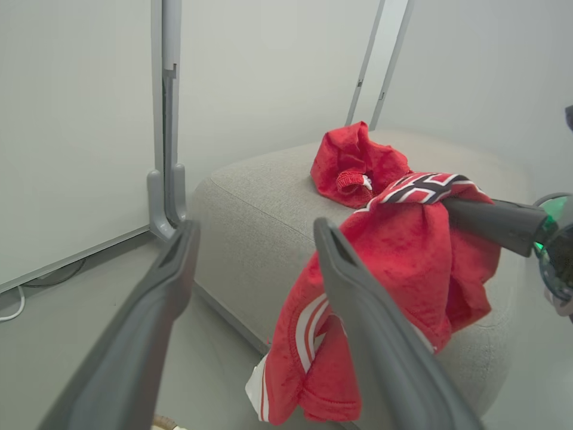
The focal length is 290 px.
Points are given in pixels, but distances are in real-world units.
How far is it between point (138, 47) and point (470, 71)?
1210mm

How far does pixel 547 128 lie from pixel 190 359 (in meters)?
1.370

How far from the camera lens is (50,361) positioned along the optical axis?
0.527 m

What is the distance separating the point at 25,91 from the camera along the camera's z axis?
0.457m

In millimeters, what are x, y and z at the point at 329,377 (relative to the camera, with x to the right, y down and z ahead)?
(34, 129, 235)

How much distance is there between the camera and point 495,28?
106.0cm

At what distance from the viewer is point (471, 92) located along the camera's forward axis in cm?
117.9

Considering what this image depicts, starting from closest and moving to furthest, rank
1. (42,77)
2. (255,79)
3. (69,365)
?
(42,77), (69,365), (255,79)

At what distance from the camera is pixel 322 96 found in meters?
1.240

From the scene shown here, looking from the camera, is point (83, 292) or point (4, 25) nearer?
point (4, 25)

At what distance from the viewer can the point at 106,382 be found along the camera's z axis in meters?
0.052

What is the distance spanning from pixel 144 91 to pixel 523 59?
127.1 centimetres

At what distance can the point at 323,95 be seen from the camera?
1.243m

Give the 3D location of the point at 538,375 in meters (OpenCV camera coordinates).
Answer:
(0.589, 0.376, 0.692)

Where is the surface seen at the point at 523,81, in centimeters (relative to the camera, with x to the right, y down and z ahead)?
(86.1, -48.6, 105.6)

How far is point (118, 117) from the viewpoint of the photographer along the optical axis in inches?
24.11

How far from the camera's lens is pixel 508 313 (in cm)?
36.6

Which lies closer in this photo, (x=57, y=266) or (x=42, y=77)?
(x=42, y=77)

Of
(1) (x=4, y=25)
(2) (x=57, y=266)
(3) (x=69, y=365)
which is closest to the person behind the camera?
(1) (x=4, y=25)

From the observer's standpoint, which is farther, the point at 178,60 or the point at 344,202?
the point at 178,60

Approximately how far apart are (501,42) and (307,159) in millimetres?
1000

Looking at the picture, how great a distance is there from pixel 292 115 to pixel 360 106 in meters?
0.545

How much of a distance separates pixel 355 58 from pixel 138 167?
3.538 feet
